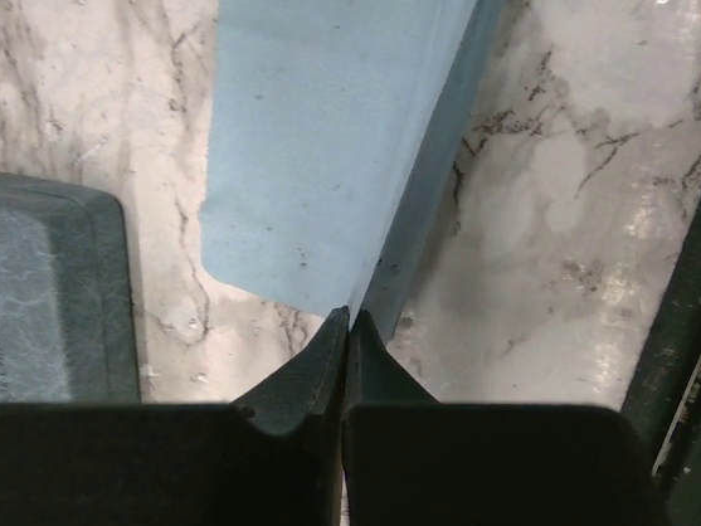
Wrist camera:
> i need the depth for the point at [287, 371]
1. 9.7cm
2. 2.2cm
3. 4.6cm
1
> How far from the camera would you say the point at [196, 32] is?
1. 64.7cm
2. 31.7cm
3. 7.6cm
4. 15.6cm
4
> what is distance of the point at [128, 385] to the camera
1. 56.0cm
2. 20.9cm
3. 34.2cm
2
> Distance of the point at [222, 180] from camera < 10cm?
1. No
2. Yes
1
